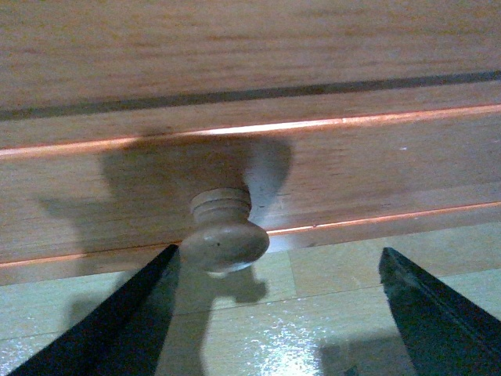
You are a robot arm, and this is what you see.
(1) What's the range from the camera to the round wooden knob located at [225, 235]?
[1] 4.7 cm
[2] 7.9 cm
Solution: 2
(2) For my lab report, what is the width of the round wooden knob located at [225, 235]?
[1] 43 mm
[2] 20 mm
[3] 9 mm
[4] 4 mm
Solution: 2
